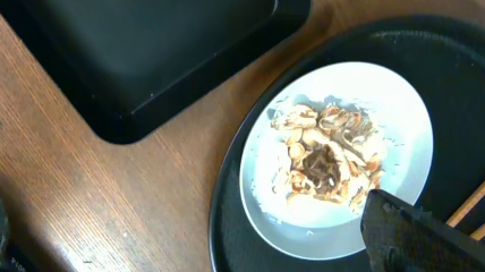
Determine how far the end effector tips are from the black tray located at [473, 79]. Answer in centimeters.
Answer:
Approximately 38.4 cm.
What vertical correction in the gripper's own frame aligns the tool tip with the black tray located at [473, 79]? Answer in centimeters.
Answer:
8.3 cm down.
